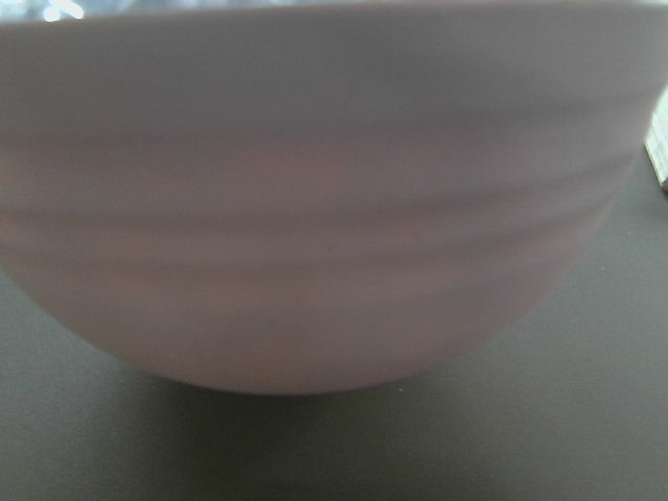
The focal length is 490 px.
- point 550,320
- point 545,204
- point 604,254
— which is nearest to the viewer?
point 545,204

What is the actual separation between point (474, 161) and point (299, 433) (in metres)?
0.121

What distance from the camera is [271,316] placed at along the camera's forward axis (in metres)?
0.093

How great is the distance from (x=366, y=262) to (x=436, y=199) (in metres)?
0.017

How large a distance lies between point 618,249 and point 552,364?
9.0 cm

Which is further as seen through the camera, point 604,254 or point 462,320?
point 604,254

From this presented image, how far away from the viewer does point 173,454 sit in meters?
0.158

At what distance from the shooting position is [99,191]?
7.8cm

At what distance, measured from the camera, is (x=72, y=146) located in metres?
0.073

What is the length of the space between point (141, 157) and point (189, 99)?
1.3 centimetres

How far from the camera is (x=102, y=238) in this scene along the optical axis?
85mm

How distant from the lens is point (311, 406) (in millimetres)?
174

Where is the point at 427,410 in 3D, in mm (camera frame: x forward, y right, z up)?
(177, 34, -57)

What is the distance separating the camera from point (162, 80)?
0.066m

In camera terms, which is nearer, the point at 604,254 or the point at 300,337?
the point at 300,337

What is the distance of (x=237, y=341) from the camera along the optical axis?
0.098 meters

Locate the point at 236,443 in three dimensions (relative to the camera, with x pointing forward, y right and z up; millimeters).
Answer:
(162, -33, -63)

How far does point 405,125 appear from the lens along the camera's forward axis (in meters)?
0.073

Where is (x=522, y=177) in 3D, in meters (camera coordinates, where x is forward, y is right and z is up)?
(0.087, 0.034, 0.014)

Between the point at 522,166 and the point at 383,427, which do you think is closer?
the point at 522,166

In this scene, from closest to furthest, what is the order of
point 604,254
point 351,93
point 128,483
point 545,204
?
point 351,93 → point 545,204 → point 128,483 → point 604,254

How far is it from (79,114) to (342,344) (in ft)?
0.204
